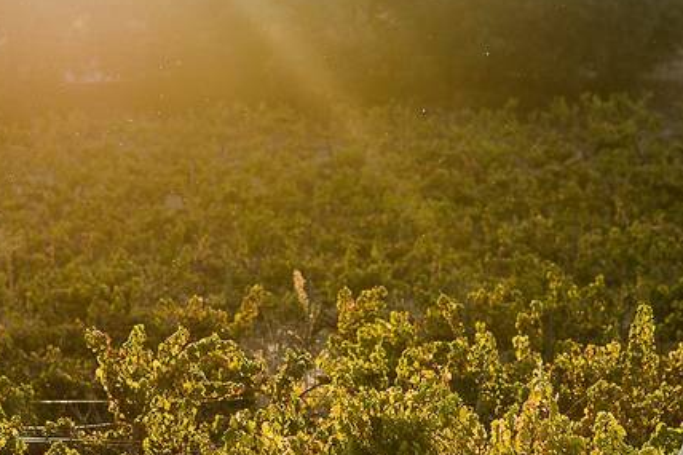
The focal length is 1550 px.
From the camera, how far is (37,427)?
12224 millimetres

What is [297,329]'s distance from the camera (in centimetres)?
1996

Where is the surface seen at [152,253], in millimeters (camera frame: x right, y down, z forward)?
(-2916, 390, 24005)

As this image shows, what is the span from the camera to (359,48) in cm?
3961

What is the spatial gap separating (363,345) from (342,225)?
1278 centimetres

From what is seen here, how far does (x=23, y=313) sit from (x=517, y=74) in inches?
842

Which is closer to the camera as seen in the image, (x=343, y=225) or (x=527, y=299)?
(x=527, y=299)

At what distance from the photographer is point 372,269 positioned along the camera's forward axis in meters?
21.6

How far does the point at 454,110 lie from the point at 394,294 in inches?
695

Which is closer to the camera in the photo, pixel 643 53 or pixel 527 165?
pixel 527 165

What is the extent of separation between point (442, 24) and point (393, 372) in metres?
27.3

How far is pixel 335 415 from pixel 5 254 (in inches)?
650

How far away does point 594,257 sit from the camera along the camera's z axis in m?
22.8

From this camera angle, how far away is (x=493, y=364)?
473 inches

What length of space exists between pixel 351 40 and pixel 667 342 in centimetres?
2242

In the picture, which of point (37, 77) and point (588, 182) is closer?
point (588, 182)

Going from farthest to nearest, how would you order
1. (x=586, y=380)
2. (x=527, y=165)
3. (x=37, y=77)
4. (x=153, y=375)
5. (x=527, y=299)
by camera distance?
(x=37, y=77), (x=527, y=165), (x=527, y=299), (x=586, y=380), (x=153, y=375)

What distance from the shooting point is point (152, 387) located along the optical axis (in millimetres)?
10168

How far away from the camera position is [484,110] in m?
37.0

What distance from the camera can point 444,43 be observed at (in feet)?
131

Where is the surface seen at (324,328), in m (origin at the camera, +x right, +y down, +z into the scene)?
(-0.21, 1.29, 20.05)

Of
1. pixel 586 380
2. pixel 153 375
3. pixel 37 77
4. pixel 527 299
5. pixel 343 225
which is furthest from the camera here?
pixel 37 77

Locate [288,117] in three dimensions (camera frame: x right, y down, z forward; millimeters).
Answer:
(-1252, -2580, 36253)
